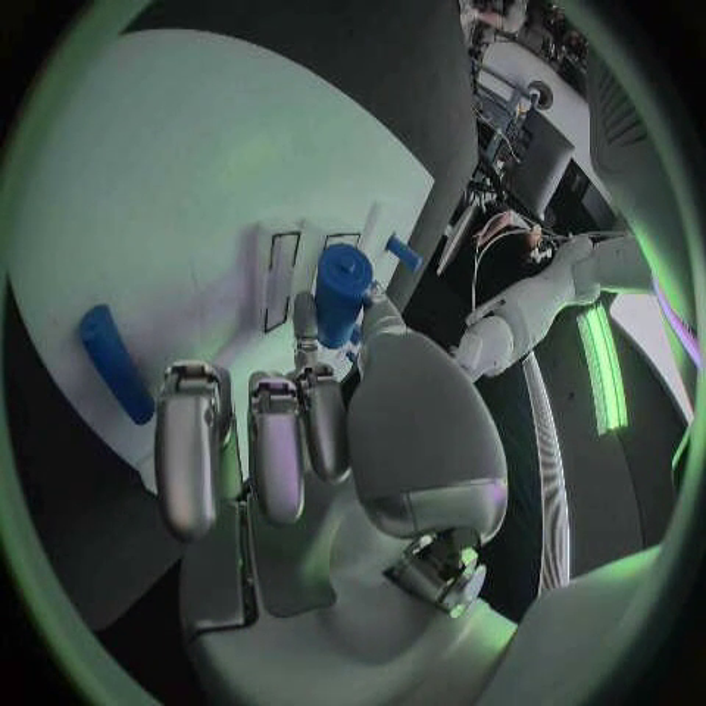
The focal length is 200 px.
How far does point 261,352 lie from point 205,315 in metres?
0.063

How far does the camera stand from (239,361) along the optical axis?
129mm

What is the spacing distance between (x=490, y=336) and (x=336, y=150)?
33.3 cm

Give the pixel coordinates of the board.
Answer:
(175,178)

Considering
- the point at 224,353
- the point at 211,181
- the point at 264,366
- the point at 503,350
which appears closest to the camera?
the point at 211,181

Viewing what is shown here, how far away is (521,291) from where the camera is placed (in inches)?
11.60

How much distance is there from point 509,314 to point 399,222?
0.263m

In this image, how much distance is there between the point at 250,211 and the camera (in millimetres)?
78

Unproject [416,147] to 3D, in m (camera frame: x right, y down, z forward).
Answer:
(0.071, -0.169, 0.155)

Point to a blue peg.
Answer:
[116, 364]

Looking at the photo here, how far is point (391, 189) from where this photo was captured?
16.5 cm

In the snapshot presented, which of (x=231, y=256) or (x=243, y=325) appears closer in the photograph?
(x=231, y=256)

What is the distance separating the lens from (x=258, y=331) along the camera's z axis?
13.2 centimetres

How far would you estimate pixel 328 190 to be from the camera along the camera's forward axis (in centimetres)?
10.9

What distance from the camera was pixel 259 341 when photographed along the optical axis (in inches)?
5.48

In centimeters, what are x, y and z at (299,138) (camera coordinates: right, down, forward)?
(-2.3, -8.3, 7.3)

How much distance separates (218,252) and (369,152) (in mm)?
114

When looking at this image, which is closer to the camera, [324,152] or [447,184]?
[324,152]

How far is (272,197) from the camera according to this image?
8.3 cm
